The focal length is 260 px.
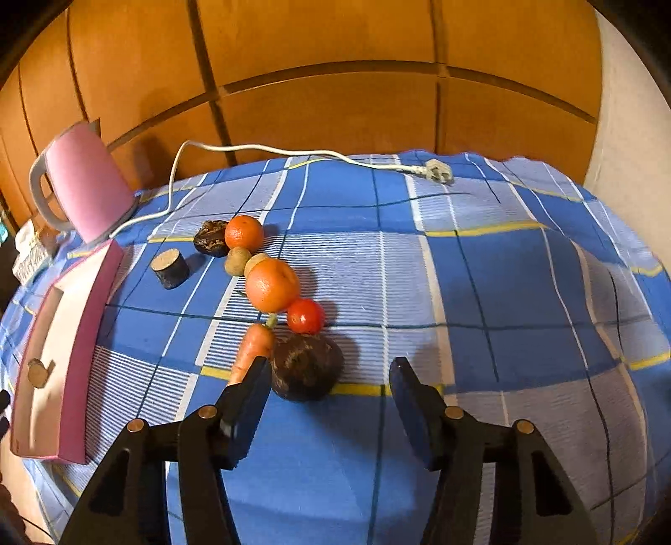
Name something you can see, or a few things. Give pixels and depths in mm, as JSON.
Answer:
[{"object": "blue plaid tablecloth", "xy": [482, 293], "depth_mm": 182}]

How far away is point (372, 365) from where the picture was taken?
0.518ft

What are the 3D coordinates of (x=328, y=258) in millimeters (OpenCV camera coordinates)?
(-1, -31, 228)

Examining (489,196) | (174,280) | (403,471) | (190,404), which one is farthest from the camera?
(489,196)

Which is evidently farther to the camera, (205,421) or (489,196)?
(489,196)

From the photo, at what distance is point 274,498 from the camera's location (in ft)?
0.348

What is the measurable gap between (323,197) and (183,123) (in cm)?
35.3

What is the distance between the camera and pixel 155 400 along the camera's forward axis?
5.84 inches

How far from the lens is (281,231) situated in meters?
0.262

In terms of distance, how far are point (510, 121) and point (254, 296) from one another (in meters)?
0.498

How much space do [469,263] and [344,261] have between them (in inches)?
4.44

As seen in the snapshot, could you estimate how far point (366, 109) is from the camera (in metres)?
0.339

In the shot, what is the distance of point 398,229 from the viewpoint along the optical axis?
0.245 metres

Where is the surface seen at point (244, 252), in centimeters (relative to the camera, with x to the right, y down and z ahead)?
(-7.5, -3.6, 21.7)

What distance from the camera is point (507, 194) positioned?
27.7 cm

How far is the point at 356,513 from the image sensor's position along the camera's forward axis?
0.098 meters

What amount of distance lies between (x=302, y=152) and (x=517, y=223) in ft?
1.041

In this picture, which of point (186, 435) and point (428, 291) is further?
point (428, 291)
